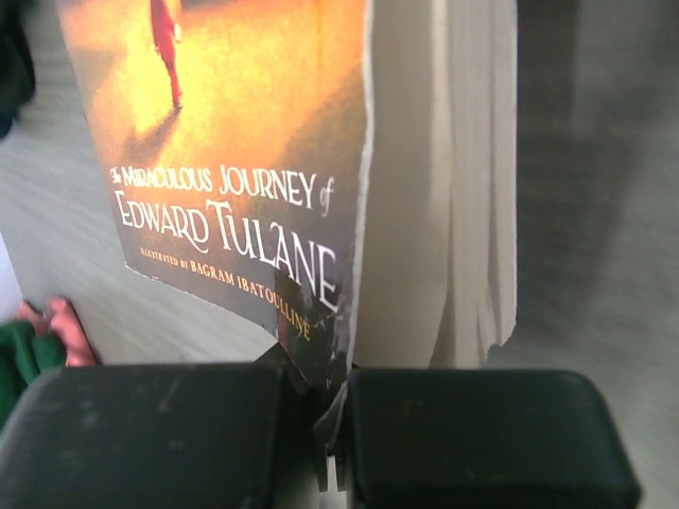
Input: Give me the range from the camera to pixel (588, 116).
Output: Estimated at 0.086 m.
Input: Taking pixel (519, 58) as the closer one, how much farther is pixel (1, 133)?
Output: It's 0.219 m deeper.
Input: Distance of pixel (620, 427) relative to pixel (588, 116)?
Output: The distance is about 0.075 m.
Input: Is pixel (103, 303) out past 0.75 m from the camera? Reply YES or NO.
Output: NO.
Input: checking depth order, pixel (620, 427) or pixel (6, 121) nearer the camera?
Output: Going with pixel (620, 427).
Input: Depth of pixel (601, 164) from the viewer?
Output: Looks like 0.087 m.
